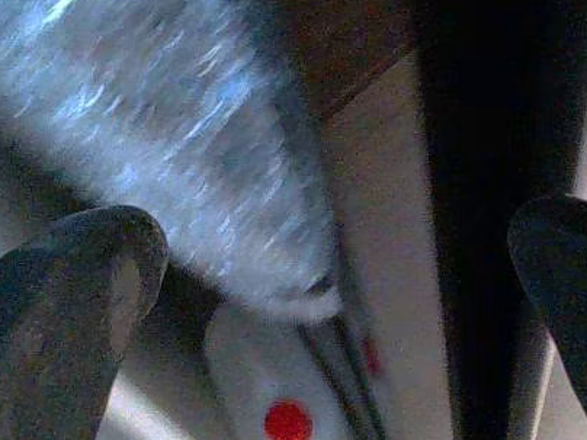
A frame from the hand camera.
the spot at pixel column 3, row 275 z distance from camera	7.3 centimeters
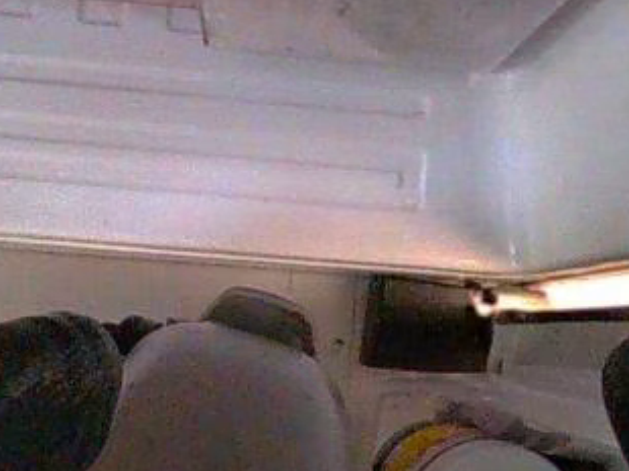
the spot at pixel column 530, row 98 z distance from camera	41.2 centimeters
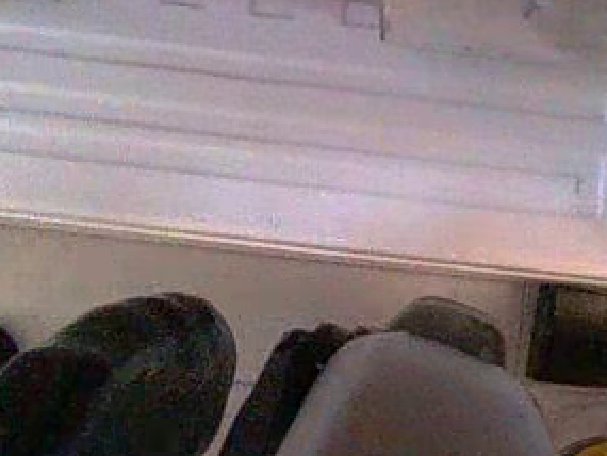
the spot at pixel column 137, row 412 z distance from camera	8.2 centimeters
